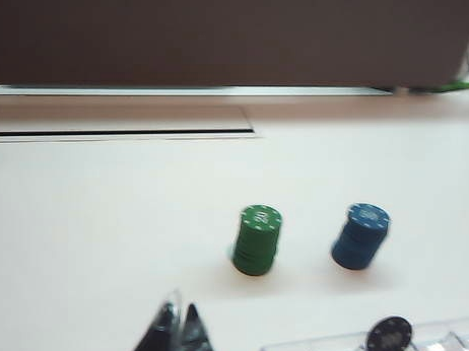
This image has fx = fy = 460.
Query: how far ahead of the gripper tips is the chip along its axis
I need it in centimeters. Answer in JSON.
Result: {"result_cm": 16.7}
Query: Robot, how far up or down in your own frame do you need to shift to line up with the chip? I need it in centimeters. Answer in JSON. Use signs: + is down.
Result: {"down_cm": 21.9}
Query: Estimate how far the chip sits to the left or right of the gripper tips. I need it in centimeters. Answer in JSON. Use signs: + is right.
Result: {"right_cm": 13.2}
